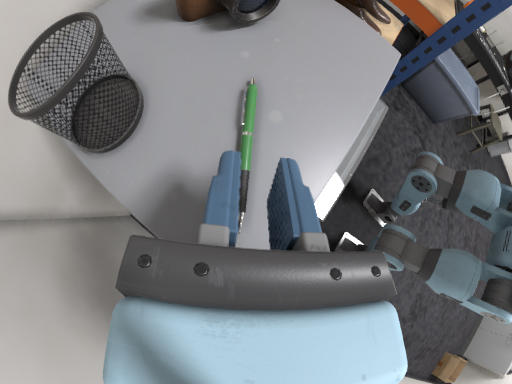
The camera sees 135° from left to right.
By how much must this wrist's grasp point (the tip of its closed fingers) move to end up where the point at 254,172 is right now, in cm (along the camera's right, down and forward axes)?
(-0.1, -0.9, 5.2)

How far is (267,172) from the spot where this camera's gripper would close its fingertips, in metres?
0.06

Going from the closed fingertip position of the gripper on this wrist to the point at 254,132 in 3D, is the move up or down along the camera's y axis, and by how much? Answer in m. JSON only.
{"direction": "up", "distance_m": 0.045}

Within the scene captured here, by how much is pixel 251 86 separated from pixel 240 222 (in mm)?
119

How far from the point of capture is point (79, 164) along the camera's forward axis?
0.39 meters

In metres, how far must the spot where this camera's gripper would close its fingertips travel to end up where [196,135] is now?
0.08

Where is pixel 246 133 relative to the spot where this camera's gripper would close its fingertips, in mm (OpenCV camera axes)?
(-7, -41, 44)

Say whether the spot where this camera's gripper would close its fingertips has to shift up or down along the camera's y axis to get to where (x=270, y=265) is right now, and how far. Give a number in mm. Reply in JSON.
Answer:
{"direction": "down", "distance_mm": 31}

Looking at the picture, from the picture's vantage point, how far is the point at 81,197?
18.50 inches

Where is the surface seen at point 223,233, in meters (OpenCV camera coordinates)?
(-0.012, 0.015, 0.076)

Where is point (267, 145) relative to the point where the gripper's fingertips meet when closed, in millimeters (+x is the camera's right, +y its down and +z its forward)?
(11, -33, 56)

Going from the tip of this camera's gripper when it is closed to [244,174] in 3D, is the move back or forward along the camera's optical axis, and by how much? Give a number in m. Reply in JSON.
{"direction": "forward", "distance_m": 0.041}

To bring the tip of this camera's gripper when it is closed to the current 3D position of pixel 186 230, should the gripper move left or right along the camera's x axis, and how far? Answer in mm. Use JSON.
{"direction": "left", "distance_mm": 57}

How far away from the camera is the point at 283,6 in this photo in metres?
0.21

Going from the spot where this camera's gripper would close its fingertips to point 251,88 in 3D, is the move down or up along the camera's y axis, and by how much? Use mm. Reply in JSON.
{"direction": "up", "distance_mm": 85}

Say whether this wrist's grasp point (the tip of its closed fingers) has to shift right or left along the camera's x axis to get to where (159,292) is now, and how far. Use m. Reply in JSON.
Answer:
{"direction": "left", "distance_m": 0.026}

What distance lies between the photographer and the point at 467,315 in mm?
1312

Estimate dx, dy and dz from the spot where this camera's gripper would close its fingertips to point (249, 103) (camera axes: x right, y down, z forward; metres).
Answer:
(-0.005, -0.069, 0.047)
